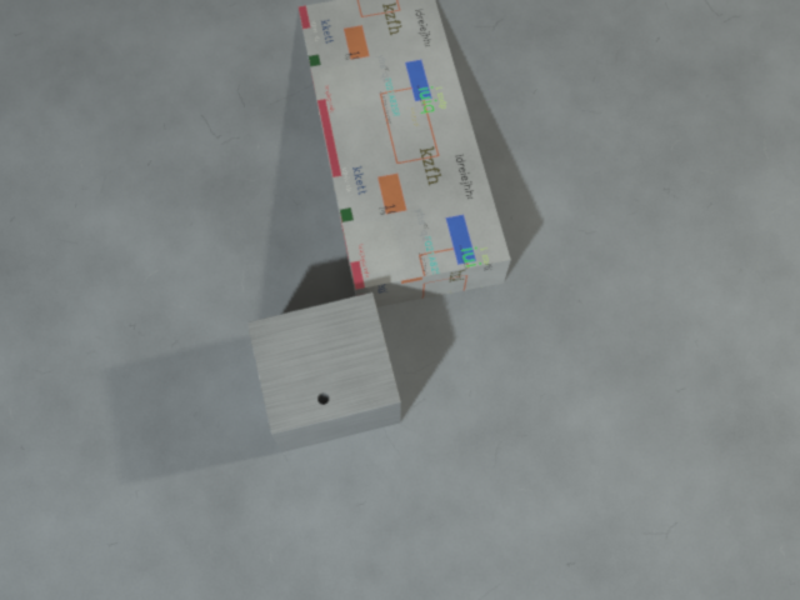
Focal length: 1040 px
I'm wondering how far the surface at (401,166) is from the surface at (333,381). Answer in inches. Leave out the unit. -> 5.1
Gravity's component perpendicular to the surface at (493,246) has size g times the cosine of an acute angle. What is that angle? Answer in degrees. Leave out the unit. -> 11
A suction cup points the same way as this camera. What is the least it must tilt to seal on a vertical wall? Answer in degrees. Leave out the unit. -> 73
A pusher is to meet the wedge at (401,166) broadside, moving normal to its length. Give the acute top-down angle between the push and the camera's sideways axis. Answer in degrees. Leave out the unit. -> 12
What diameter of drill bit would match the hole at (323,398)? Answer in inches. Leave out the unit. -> 0.2
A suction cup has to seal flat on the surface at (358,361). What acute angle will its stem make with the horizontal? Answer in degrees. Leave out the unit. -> 90
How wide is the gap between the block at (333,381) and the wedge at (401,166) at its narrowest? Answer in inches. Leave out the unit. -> 0.3
